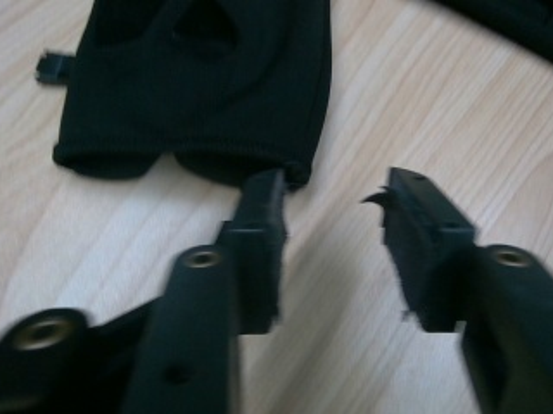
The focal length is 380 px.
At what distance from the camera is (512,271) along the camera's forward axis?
0.211 feet

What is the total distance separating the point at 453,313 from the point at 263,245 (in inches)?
1.71

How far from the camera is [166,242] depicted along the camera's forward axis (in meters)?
0.127

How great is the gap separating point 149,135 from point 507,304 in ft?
0.350

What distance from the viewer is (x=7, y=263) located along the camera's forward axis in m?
0.124

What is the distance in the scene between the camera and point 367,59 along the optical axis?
0.517 ft

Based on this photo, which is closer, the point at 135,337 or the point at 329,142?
the point at 135,337

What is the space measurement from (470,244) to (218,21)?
0.414 feet

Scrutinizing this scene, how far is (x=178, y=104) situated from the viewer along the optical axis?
12.7 centimetres

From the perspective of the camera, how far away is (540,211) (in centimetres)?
13.0

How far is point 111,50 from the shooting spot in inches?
5.52

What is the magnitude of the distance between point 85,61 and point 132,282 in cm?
8.0

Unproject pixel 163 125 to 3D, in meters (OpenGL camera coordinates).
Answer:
(-0.035, 0.026, -0.122)

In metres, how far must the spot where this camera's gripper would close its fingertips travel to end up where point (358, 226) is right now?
0.020

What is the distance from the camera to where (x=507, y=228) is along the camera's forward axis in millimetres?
127

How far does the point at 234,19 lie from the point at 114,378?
13.1cm

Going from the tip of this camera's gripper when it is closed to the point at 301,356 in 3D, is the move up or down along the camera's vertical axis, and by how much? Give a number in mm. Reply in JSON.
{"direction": "down", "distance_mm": 43}

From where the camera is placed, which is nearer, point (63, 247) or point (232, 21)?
point (63, 247)

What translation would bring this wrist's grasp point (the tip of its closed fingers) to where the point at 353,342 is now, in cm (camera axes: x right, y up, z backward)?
(0.4, -4.0, -0.4)

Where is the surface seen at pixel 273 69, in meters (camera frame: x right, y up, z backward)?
(-0.001, 0.049, -0.135)

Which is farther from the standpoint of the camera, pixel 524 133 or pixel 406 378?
pixel 524 133

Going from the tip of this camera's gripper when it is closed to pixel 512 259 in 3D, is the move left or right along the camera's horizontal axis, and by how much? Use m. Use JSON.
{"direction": "right", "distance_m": 0.025}

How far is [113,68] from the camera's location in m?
0.135

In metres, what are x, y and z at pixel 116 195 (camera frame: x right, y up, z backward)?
(-0.054, 0.004, -0.133)

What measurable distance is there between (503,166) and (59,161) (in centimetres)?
15.8

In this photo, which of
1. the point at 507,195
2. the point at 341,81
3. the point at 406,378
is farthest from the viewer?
the point at 341,81

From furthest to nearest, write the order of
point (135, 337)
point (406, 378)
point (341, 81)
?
point (341, 81), point (406, 378), point (135, 337)
